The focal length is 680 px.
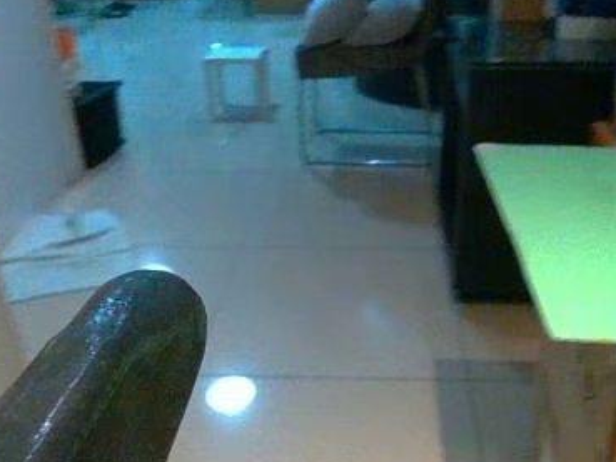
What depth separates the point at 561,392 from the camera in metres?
0.78

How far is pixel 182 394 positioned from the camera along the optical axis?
0.319ft

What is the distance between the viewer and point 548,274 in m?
0.56

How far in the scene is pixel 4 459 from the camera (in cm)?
6.2

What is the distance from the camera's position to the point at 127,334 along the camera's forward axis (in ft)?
0.27

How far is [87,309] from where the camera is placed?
88mm

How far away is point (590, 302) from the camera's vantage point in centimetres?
52.2

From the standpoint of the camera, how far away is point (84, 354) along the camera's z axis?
0.249ft

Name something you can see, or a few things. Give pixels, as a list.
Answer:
- small white stool [237,74]
